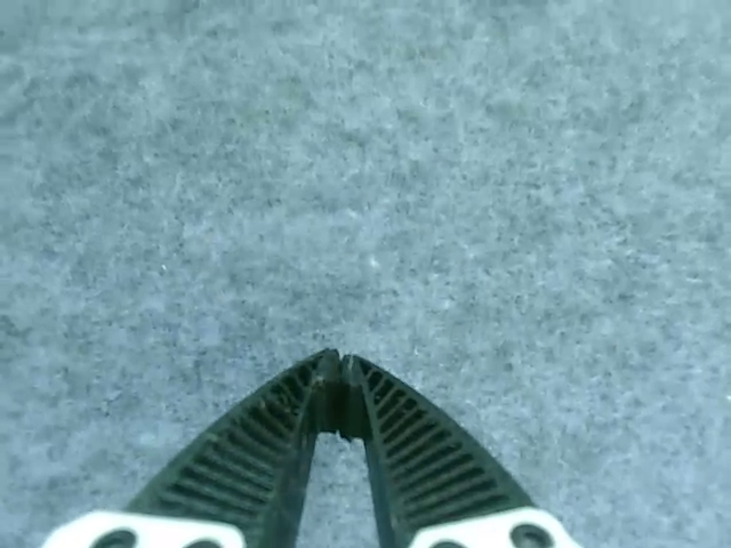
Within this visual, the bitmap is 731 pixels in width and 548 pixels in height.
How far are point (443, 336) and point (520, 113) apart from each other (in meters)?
0.069

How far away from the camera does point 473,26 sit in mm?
155

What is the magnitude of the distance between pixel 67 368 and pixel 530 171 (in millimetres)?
142

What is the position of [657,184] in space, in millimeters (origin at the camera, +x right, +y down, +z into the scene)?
(79, -26, 147)

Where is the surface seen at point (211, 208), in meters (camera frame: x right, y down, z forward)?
(-0.048, -0.019, 0.149)

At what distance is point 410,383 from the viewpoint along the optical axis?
0.142 m

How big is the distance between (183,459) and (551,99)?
133 mm

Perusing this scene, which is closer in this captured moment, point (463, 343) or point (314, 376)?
point (314, 376)

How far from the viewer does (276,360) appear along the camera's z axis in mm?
143

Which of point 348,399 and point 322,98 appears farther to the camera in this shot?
point 322,98

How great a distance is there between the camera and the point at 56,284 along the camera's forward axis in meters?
0.147

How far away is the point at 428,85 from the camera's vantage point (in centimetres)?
15.2

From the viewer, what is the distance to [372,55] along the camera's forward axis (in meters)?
0.154

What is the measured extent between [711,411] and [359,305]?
99mm

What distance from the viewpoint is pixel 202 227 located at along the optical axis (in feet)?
0.487

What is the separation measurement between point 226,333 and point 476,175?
8.4cm

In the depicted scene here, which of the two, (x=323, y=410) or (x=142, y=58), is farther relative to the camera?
(x=142, y=58)

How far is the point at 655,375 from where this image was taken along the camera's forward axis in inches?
5.54

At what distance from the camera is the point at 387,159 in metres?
0.150

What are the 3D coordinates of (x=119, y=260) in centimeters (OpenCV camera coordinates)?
(-7.4, -0.4, 14.8)

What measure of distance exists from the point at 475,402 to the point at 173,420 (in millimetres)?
83
